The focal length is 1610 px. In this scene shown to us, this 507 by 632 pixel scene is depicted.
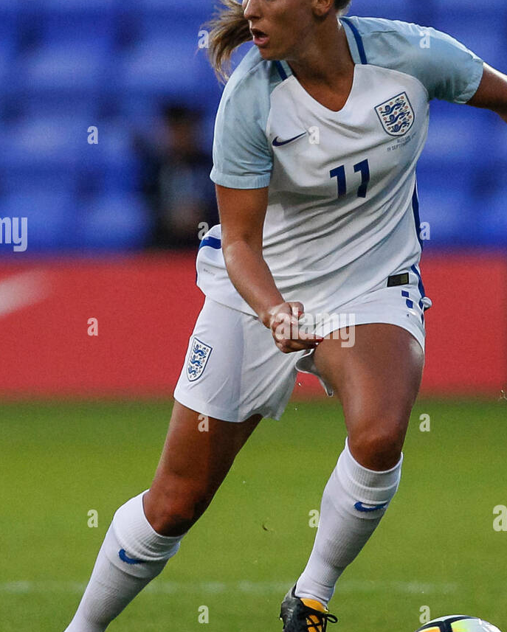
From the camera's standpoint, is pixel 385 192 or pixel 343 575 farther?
pixel 343 575

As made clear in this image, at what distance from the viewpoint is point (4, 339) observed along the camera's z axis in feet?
41.6

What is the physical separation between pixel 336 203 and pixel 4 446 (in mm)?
6450

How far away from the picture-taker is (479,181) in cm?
1528

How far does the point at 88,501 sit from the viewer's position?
27.8ft

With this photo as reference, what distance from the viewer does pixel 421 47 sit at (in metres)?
4.56

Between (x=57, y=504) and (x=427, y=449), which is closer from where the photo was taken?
(x=57, y=504)

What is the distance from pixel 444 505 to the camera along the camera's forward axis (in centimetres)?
831

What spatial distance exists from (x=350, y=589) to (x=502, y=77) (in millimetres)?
2587

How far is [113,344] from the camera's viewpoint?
12.6 meters

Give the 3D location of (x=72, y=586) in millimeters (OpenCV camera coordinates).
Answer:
(-735, 1101, 6567)

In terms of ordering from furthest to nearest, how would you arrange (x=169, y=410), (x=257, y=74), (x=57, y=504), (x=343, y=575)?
(x=169, y=410)
(x=57, y=504)
(x=343, y=575)
(x=257, y=74)

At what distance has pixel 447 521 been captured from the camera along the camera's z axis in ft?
25.8

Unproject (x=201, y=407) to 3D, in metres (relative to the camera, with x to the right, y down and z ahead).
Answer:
(-0.15, 0.26, 4.52)

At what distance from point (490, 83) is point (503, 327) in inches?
307

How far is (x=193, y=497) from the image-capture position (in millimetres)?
4493

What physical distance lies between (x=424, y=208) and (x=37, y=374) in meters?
4.04

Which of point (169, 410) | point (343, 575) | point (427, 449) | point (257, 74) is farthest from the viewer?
point (169, 410)

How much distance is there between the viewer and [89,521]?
797 cm

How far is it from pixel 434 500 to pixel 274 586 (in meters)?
2.17

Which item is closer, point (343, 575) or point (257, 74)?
point (257, 74)

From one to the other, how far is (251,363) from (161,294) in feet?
26.0

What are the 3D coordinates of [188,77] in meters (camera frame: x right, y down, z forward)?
(-0.64, -2.35, 15.97)
